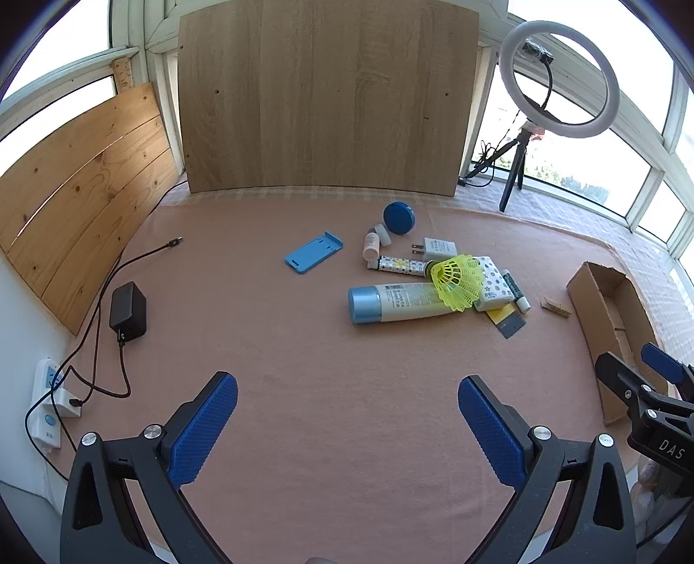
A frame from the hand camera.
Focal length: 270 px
Of pixel column 381, row 434 and pixel column 482, row 369, which has the smaller depth? Use a full sentence.
From the camera's viewpoint, the closer of pixel column 381, row 434 and pixel column 482, row 369 is pixel column 381, row 434.
Determine whether pixel column 176, row 381 is positioned farther from the camera than pixel column 279, row 293. Return a boolean.
false
Based on this photo, what's the distance between pixel column 381, row 434 and pixel column 228, row 338? Use a full sentence.
The estimated distance from pixel column 228, row 338 to pixel column 381, row 434 is 19.1 cm.
distance camera pixel column 548, row 331
Use a full sentence.
The range from the camera to pixel column 548, row 331 is 30.0 cm.
